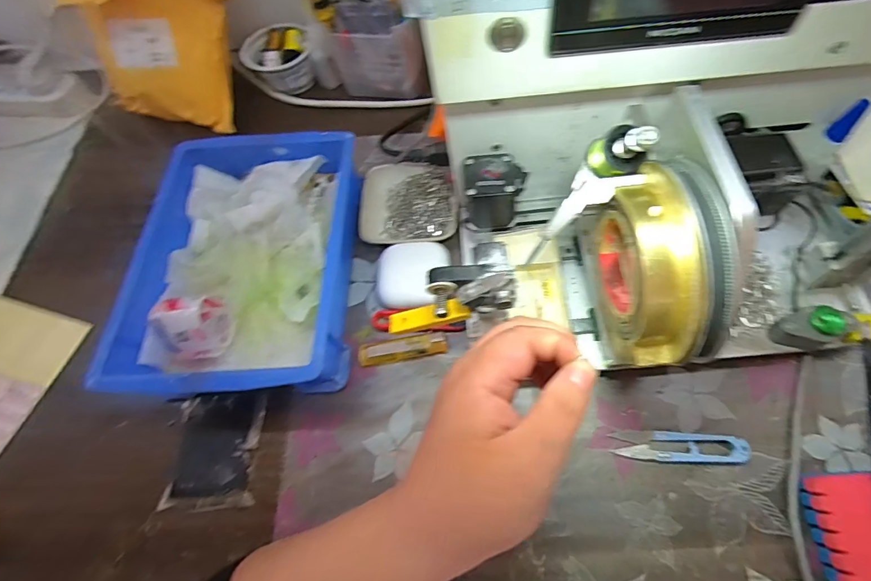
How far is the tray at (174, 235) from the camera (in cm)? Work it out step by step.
Opposite edges: (86, 372), (349, 372)
Real size ≈ 24.8 cm
Size in the image = 349 - 86 = 263 px
Focal length ≈ 430 px
Distance from the camera = focal length · real size / size in the image = 430 · 24.8 / 263 = 40.5 cm
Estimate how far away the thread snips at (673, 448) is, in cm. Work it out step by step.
Opposite edges: (613, 449), (751, 456)
Real size ≈ 11.0 cm
Size in the image = √((751 - 613)² + (456 - 449)²) = 138 px
Distance from the camera = focal length · real size / size in the image = 430 · 11.0 / 138 = 34.3 cm
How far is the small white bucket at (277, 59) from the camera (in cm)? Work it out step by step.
Opposite edges: (239, 60), (311, 60)
Real size ≈ 9.0 cm
Size in the image = 311 - 239 = 72 px
Distance from the camera = focal length · real size / size in the image = 430 · 9.0 / 72 = 53.8 cm
